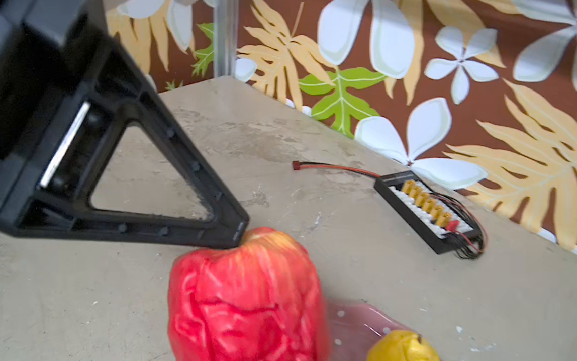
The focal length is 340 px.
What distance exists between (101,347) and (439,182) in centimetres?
54.9

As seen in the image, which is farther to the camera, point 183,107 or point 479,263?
point 183,107

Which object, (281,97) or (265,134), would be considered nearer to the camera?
(265,134)

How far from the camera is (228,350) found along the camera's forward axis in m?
0.108

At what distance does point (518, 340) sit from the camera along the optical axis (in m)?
0.348

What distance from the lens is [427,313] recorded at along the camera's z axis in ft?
1.171

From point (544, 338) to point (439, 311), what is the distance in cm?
10.7

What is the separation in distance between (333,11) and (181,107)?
31.5 centimetres

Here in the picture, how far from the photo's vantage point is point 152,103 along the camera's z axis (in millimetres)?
118

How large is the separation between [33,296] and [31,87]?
0.301 metres

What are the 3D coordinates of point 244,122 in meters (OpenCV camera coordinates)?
(-0.084, -0.097, 0.634)

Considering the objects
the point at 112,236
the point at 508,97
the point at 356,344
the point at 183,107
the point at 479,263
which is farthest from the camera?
the point at 183,107

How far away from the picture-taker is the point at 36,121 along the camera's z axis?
3.82 inches

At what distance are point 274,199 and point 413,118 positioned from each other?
0.286 meters

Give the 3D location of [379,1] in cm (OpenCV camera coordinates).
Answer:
(14.0, -25.7, 57.2)

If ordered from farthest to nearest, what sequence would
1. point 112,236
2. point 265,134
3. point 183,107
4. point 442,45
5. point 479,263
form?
point 183,107
point 265,134
point 442,45
point 479,263
point 112,236

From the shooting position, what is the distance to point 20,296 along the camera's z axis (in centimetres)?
30.0

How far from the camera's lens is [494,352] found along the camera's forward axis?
332 mm

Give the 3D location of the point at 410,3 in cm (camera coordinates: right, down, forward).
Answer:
(17.9, -24.1, 54.4)

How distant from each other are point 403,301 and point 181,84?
638 millimetres

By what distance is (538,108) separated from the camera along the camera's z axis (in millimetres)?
483

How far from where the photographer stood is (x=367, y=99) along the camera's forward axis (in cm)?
64.1

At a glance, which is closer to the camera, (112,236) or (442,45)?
(112,236)
